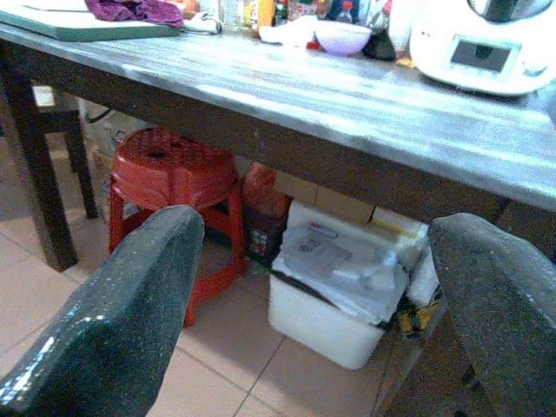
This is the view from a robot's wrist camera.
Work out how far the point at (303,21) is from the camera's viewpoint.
about 0.895 m

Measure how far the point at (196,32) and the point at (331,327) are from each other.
about 0.799 m

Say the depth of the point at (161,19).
about 0.747 m

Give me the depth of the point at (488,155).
about 0.398 m

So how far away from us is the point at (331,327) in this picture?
about 0.889 m

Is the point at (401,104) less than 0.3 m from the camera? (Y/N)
N

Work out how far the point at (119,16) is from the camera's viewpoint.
about 0.705 m

